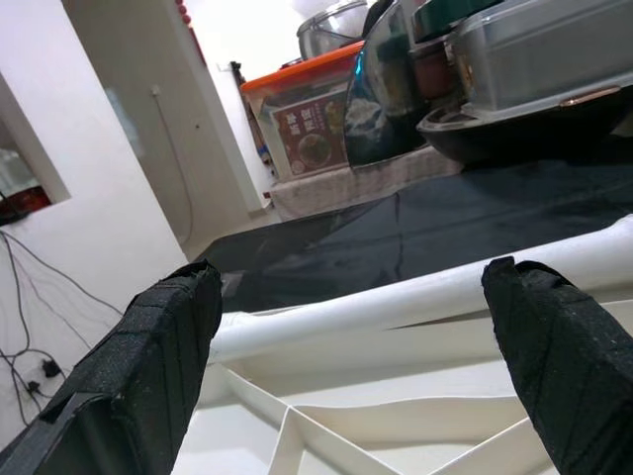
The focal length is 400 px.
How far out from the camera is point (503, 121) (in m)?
0.535

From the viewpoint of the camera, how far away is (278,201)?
100.8 centimetres

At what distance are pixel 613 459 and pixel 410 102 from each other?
92.0cm

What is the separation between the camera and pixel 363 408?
0.234 m

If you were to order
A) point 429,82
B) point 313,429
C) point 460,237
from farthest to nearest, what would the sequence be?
1. point 429,82
2. point 460,237
3. point 313,429

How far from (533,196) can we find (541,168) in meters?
0.091

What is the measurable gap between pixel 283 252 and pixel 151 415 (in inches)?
20.07

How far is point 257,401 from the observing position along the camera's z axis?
29.1 cm

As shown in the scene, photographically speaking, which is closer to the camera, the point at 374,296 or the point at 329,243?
the point at 374,296

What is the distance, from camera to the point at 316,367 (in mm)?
293

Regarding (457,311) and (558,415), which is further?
(457,311)

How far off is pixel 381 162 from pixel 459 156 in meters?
0.274

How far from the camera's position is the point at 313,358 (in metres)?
0.294

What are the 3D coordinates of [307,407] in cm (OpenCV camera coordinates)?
(-0.7, 10.5, 24.2)

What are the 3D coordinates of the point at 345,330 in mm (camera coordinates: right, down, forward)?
(19, 69, 285)

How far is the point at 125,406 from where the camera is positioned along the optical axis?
58 mm

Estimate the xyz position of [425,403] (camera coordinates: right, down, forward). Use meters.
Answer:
(0.059, 0.093, 0.218)

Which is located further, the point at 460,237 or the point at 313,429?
the point at 460,237

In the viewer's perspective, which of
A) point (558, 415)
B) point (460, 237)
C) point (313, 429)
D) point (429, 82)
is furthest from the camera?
point (429, 82)

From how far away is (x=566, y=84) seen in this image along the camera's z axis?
51.3cm

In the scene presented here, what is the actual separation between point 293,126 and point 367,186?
229 millimetres

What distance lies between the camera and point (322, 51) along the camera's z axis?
4.458ft

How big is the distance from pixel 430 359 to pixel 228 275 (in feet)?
1.172
